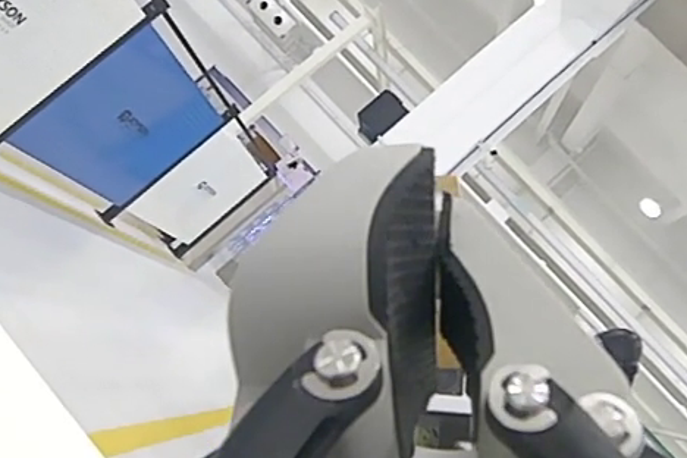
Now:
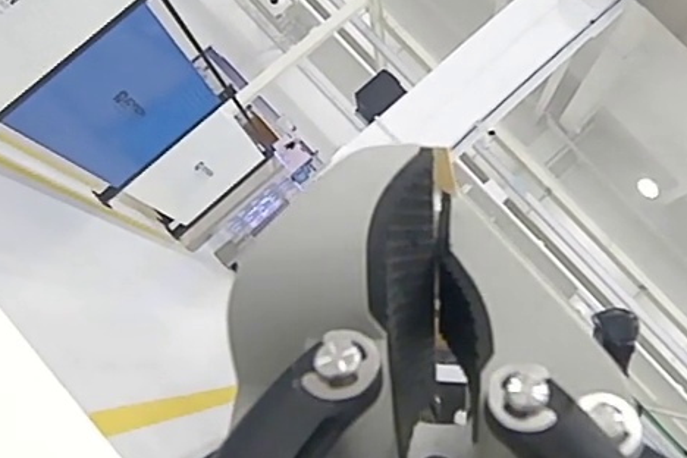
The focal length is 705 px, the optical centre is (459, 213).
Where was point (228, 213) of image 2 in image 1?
[230, 233]
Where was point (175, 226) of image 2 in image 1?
[177, 245]
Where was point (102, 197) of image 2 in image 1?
[104, 216]
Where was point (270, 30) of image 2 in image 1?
[274, 50]
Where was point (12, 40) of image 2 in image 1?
[18, 59]
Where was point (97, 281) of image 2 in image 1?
[99, 300]
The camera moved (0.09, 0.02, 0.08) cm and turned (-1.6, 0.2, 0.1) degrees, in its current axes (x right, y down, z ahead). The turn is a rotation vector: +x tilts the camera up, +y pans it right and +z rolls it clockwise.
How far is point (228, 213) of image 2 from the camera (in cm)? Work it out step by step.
Match in image 1: (230, 233)
Lens distortion: small
Corrected for the turn = (230, 233) rotated by (1.6, -0.2, -0.1) degrees = (227, 214)
Shift in x = 227 − 228 = -1 px, too small to triangulate
Depth ≈ 565.7 cm
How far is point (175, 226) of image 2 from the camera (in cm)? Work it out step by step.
Match in image 1: (177, 245)
Lens distortion: small
Corrected for the turn = (177, 245) rotated by (1.6, -0.2, -0.1) degrees = (174, 226)
Shift in x = 174 − 175 = -1 px, too small to triangulate
Depth ≈ 535.5 cm
